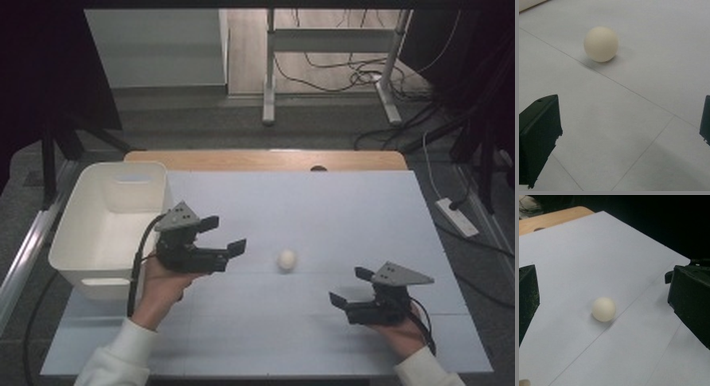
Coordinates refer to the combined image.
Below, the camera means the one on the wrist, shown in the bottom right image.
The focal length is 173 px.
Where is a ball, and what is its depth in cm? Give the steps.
Pixel: (603, 309)
Endpoints: (591, 309), (615, 309)
Size in pixels = 615 - 591 = 24 px
True size ~ 3.8 cm
Distance = focal length * true size / size in pixels = 173 * 3.8 / 24 = 27.4 cm
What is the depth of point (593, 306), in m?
0.277
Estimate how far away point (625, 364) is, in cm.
25.0
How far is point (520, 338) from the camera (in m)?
0.082
